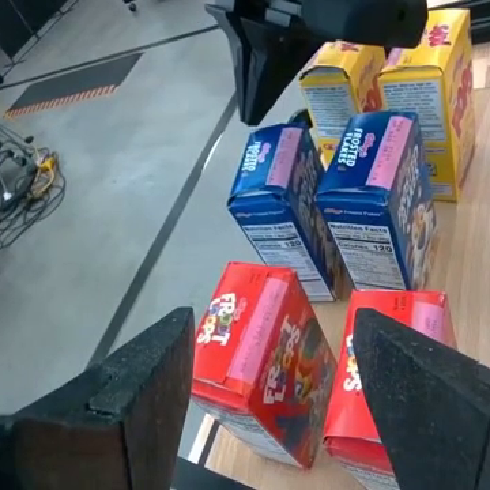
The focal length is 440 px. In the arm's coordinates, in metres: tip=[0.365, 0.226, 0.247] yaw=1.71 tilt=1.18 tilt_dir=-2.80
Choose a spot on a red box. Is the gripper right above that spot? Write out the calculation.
Red box: at (417, 308)
Going straight down, the gripper lands at: (358, 439)
Error right in the picture: about 0.035 m
Error up in the picture: about 0.046 m
Picture right, in the arm's axes = (cos(yaw), sin(yaw)) = (cos(1.71), sin(1.71)) = (-0.139, 0.990)
Picture up, in the arm's axes = (-sin(yaw), cos(yaw)) = (-0.990, -0.139)
Move = error right * picture right + error up * picture up = 0.035 * (-0.139, 0.990) + 0.046 * (-0.990, -0.139) = (-0.050, 0.028) m
Target = tip + move = (0.365, 0.226) + (-0.050, 0.028) = (0.315, 0.254) m
Length of the move = sqrt((-0.050)^2 + 0.028^2) = 0.057 m
Lined up (within 0.02 m)? 0.057 >= 0.02, so no
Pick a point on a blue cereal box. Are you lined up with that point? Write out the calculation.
Blue cereal box: at (374, 188)
Going straight down, the gripper lands at: (358, 439)
Error right in the picture: about 0.034 m
Error up in the picture: about 0.121 m
Picture right, in the arm's axes = (cos(yaw), sin(yaw)) = (cos(1.71), sin(1.71)) = (-0.139, 0.990)
Picture up, in the arm's axes = (-sin(yaw), cos(yaw)) = (-0.990, -0.139)
Move = error right * picture right + error up * picture up = 0.034 * (-0.139, 0.990) + 0.121 * (-0.990, -0.139) = (-0.125, 0.017) m
Target = tip + move = (0.365, 0.226) + (-0.125, 0.017) = (0.240, 0.243) m
Length of the move = sqrt((-0.125)^2 + 0.017^2) = 0.126 m
Lined up (within 0.02 m)? 0.126 >= 0.02, so no
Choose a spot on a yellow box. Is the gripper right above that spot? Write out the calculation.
Yellow box: at (342, 72)
Going straight down, the gripper lands at: (358, 439)
Error right in the picture: about 0.041 m (measured parallel to the ground, though from here the point appears left of the landing spot)
Error up in the picture: about 0.241 m
Picture right, in the arm's axes = (cos(yaw), sin(yaw)) = (cos(1.71), sin(1.71)) = (-0.139, 0.990)
Picture up, in the arm's axes = (-sin(yaw), cos(yaw)) = (-0.990, -0.139)
Move = error right * picture right + error up * picture up = 0.041 * (-0.139, 0.990) + 0.241 * (-0.990, -0.139) = (-0.244, 0.007) m
Target = tip + move = (0.365, 0.226) + (-0.244, 0.007) = (0.121, 0.233) m
Length of the move = sqrt((-0.244)^2 + 0.007^2) = 0.244 m
Lined up (within 0.02 m)? 0.244 >= 0.02, so no
